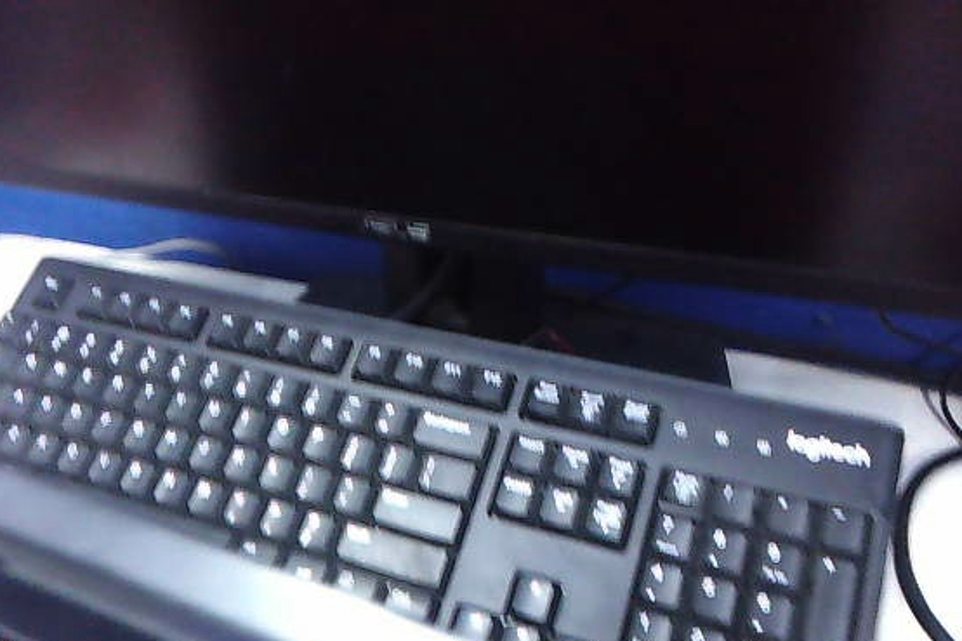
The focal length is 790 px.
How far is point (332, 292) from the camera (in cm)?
48.3
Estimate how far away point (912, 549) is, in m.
0.338
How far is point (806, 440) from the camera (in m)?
0.312
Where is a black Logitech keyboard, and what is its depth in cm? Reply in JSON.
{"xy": [434, 471], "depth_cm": 32.9}
